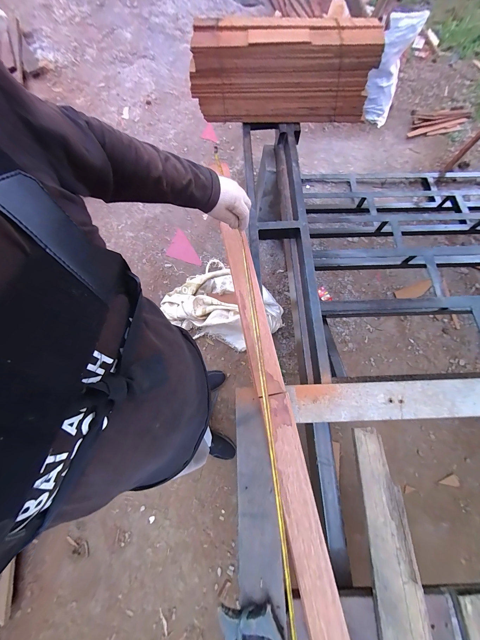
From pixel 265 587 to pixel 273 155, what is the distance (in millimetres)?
1421

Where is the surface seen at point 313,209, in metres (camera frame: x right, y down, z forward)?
(0.523, -0.790, 1.678)

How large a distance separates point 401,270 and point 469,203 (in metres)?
0.973

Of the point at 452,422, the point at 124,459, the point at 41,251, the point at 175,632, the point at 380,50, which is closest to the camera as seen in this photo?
the point at 41,251

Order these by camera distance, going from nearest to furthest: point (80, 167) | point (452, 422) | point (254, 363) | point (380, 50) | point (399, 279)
point (80, 167) → point (254, 363) → point (380, 50) → point (452, 422) → point (399, 279)

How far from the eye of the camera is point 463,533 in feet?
3.755

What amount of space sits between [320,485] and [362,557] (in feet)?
2.423

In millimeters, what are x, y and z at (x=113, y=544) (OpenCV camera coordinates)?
(-589, 1046, 1092)

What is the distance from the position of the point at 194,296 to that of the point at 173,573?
1.292 metres

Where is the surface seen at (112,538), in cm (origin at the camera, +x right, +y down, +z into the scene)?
(-59.6, 102.2, 109.9)

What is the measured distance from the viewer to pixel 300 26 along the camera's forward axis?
2.516ft

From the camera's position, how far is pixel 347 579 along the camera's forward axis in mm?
531

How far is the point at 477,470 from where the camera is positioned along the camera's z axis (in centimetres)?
124.3

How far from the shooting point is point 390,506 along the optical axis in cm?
50.0

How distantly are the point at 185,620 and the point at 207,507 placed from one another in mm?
408

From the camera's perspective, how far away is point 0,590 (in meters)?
1.001

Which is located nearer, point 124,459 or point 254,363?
point 124,459

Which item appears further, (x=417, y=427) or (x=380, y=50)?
(x=417, y=427)

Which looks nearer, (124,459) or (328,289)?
(124,459)

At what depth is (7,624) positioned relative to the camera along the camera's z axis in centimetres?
101.7

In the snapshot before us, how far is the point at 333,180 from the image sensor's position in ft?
5.775

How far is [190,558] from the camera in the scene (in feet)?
3.506

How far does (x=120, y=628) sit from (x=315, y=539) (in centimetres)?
123.0
